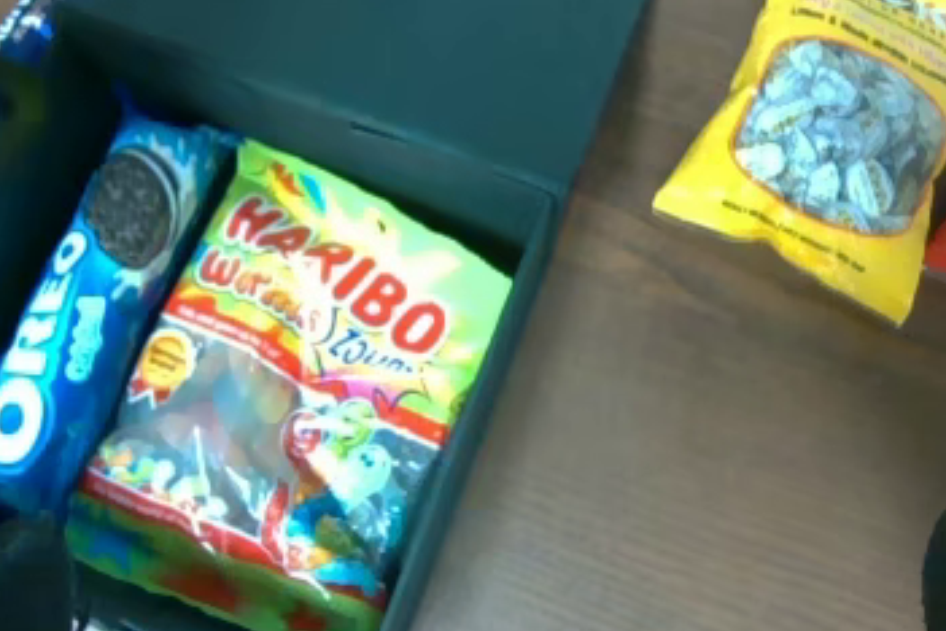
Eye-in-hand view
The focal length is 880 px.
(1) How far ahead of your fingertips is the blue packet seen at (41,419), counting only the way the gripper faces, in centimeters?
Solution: 18.9 centimeters
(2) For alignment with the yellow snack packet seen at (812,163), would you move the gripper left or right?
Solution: right
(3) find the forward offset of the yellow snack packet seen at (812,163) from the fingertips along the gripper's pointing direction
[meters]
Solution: 0.270 meters
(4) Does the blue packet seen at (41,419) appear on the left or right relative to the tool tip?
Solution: left
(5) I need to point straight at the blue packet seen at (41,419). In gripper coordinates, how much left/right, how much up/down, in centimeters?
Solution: left 16.1 centimeters, down 11.3 centimeters
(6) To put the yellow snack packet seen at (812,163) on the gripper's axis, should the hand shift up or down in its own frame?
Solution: down
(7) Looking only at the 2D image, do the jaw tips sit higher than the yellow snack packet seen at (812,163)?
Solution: no
